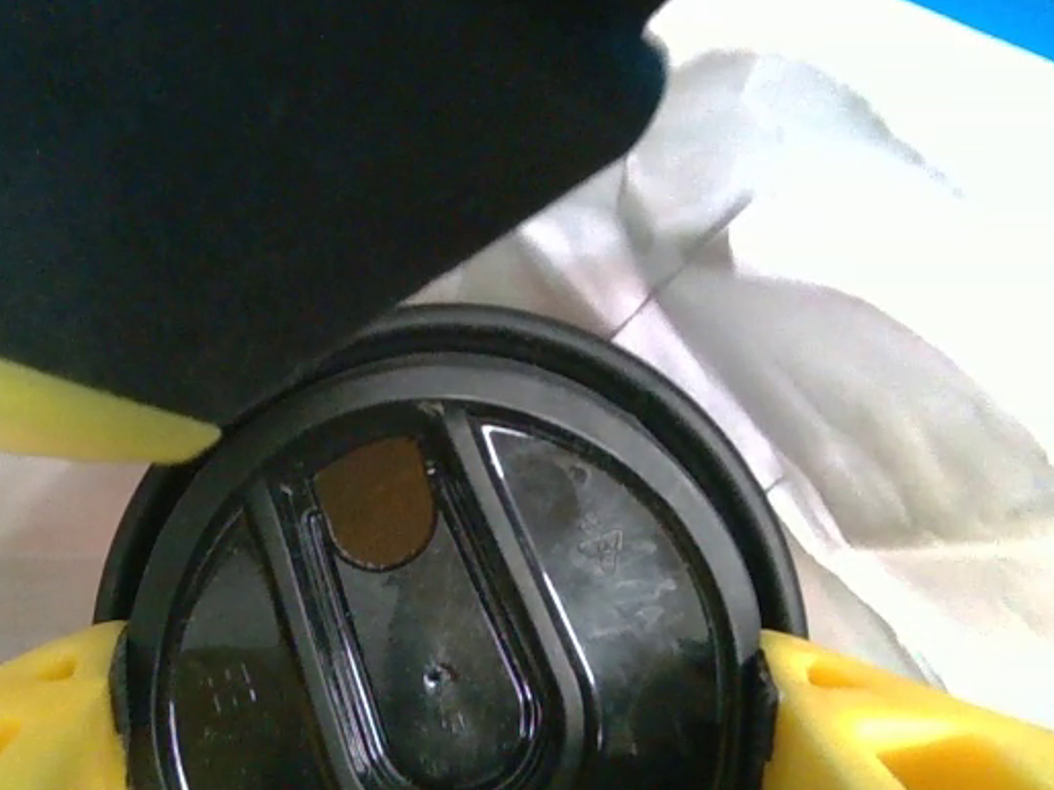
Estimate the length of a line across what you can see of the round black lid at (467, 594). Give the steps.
Actual span ~ 7.8 cm
Opposite edges: (101, 596), (795, 593)
Span in the image = sqrt((795 - 101)**2 + (596 - 593)**2) = 694 px
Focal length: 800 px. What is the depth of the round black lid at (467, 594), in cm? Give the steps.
Depth = focal length * actual span / span in the image = 800 * 7.8 / 694 = 9.0 cm
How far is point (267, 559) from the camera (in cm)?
8.3
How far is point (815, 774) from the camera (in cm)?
7.3
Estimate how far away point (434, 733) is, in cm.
8.4
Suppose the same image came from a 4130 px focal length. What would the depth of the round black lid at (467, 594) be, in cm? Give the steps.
Depth = focal length * actual span / span in the image = 4130 * 7.8 / 694 = 46.4 cm
